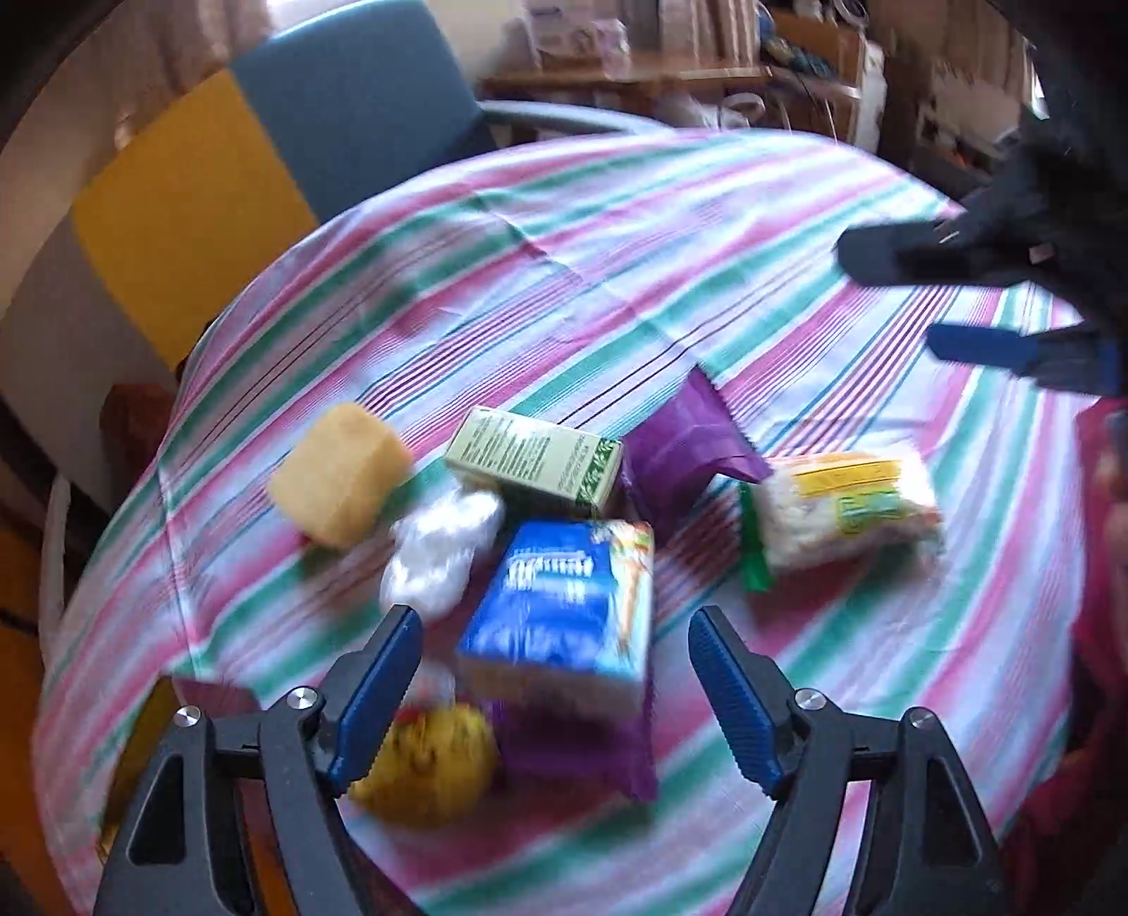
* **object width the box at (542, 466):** 35 millimetres
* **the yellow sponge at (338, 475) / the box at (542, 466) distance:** 92 millimetres
